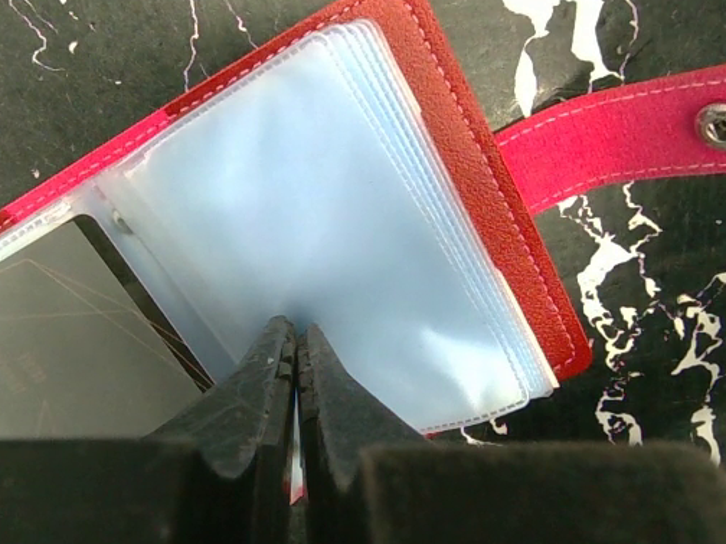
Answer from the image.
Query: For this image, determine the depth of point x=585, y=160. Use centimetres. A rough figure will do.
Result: 14 centimetres
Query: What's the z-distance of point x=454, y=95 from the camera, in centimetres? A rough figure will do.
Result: 13 centimetres
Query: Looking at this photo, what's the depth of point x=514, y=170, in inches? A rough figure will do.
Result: 5 inches
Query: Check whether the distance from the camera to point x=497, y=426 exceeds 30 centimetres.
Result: No
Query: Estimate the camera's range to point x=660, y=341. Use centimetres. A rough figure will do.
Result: 17 centimetres
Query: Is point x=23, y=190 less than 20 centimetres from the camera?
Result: Yes
